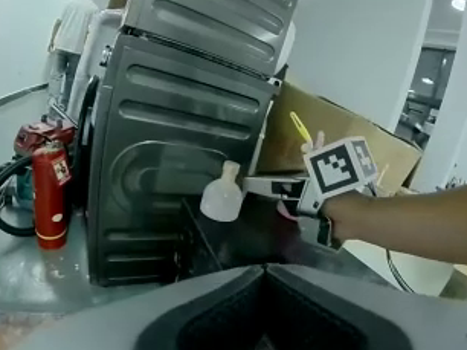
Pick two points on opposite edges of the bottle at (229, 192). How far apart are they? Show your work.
True size ≈ 7.3 cm
Opposite edges: (206, 186), (242, 196)
Size in pixels = √((242 - 206)² + (196 - 186)²) = 37 px
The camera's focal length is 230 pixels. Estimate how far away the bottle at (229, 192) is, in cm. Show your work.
Distance = focal length × true size / size in pixels = 230 × 7.3 / 37 = 45.4 cm
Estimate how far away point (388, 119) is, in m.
1.221
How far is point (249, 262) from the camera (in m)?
0.334
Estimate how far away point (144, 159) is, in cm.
62.6
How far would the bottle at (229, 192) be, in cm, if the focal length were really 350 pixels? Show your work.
Distance = focal length × true size / size in pixels = 350 × 7.3 / 37 = 69.1 cm
